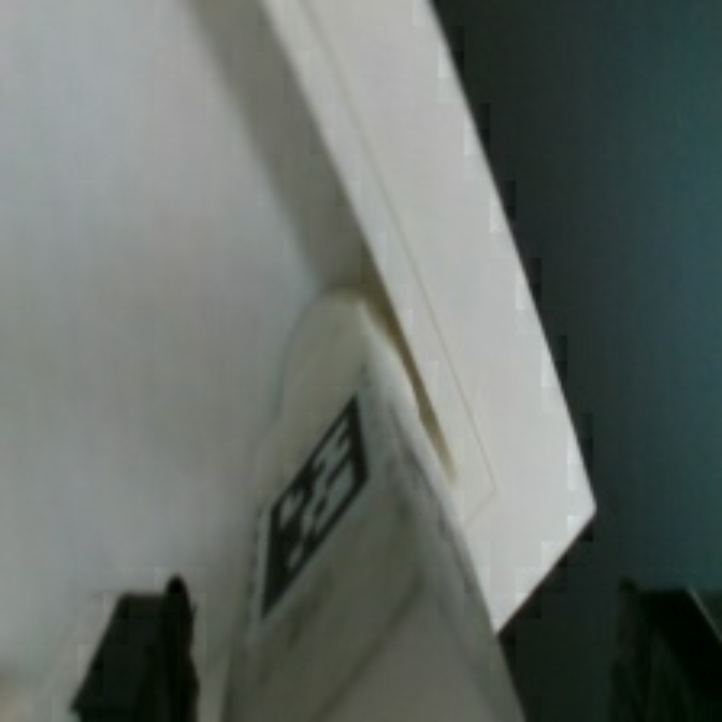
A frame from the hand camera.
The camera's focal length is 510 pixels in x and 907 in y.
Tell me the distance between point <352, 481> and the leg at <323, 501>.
approx 0.7 cm
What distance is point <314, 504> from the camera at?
Maybe 8.1 cm.
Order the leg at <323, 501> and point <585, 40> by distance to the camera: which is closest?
The leg at <323, 501> is nearer the lens.
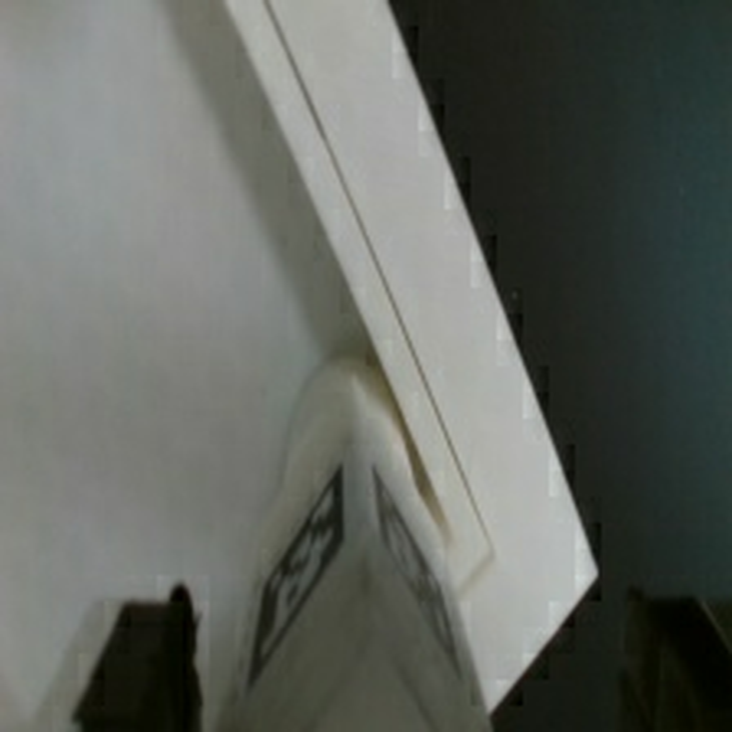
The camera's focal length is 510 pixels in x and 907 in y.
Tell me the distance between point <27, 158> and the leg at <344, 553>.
approx 11.0 cm
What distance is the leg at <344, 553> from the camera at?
Maybe 7.7 cm.
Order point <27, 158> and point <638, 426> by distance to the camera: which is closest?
Point <27, 158> is nearer the lens.
